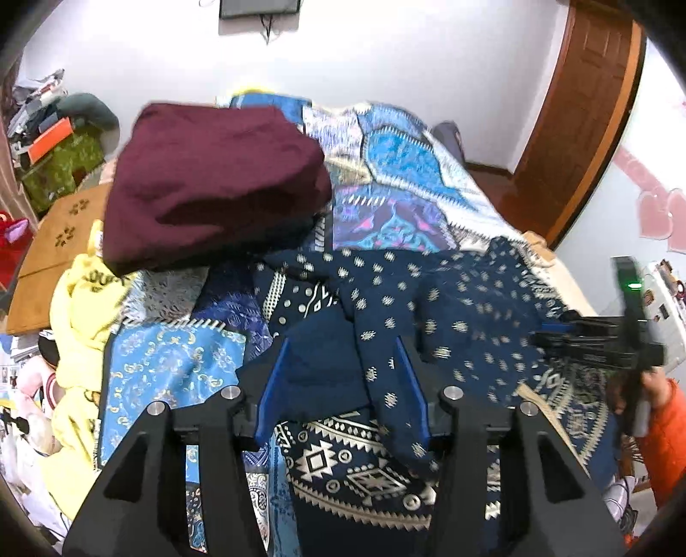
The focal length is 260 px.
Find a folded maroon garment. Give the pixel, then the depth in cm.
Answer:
(214, 179), 23.2 cm

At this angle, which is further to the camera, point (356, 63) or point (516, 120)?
point (516, 120)

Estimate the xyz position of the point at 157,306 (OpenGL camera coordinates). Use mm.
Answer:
(-261, -42, -300)

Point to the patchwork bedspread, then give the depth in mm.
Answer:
[398,154], 596 mm

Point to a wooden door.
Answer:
[579, 107]

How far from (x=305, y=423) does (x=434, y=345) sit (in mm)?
132

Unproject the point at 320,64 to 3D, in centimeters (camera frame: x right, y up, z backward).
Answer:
(-12.7, 114.7, -108.3)

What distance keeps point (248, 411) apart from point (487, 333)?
8.91 inches

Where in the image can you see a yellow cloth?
(81, 300)

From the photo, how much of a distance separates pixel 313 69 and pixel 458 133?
39.60 inches

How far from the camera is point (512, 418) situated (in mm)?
63

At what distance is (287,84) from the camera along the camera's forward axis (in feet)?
3.73

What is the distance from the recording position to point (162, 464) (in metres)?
0.04

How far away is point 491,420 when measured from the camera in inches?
2.50

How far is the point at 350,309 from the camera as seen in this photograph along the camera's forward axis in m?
0.27

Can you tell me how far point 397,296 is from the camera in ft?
0.87

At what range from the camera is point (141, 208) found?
0.672ft

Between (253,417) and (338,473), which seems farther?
(338,473)

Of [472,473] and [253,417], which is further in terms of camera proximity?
[253,417]

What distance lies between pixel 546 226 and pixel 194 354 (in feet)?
7.16

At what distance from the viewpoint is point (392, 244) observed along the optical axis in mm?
353
